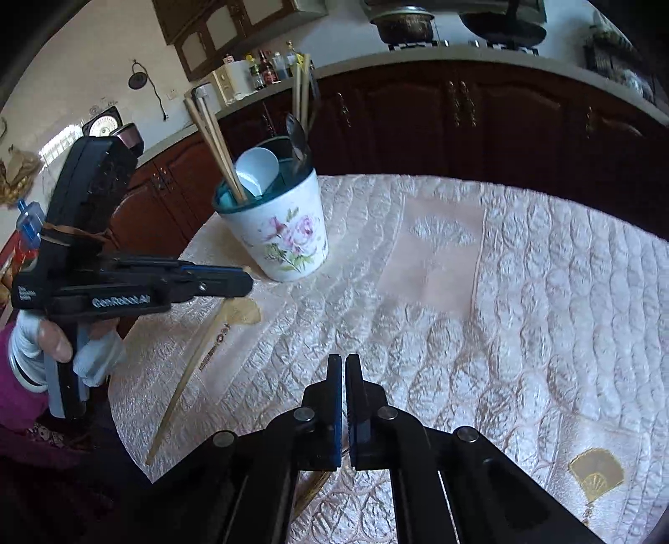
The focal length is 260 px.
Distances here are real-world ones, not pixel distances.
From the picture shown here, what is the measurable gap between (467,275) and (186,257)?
430 mm

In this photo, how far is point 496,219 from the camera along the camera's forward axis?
232 mm

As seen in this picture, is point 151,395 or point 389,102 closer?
point 151,395

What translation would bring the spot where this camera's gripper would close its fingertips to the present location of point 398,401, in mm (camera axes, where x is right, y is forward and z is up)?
(45, 50, -41)

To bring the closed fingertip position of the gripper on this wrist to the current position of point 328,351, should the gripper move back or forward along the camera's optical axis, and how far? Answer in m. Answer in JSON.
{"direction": "forward", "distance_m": 0.096}

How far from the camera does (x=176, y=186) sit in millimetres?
1018

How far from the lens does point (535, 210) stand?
20.9cm

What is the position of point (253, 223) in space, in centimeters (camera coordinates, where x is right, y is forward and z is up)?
(-8.1, 23.4, 7.2)

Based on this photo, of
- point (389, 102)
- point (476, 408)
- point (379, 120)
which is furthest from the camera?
point (379, 120)

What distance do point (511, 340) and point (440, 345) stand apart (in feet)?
0.21

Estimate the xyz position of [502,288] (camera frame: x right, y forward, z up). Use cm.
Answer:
(15.9, 21.2, 0.9)

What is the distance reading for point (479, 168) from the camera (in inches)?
27.07

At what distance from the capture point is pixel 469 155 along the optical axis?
674mm

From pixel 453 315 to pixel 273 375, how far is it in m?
0.17

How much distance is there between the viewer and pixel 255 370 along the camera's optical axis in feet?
0.76

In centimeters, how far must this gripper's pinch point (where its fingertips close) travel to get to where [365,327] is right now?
10.7

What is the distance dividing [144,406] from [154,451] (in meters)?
0.07

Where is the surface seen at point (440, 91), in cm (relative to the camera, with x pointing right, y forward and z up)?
(31.7, 55.7, 63.4)

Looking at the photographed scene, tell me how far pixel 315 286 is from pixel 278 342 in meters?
0.08

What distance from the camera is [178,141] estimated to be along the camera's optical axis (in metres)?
0.93

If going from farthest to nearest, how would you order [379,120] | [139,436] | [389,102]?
[379,120]
[389,102]
[139,436]

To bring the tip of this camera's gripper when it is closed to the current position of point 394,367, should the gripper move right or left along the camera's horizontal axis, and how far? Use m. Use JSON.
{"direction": "right", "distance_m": 0.045}

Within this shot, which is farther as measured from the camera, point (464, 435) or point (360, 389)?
point (360, 389)

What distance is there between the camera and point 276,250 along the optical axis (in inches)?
10.52

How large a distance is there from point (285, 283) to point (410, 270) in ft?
0.49

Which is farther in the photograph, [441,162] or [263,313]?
[441,162]

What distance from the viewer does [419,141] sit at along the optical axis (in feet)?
2.42
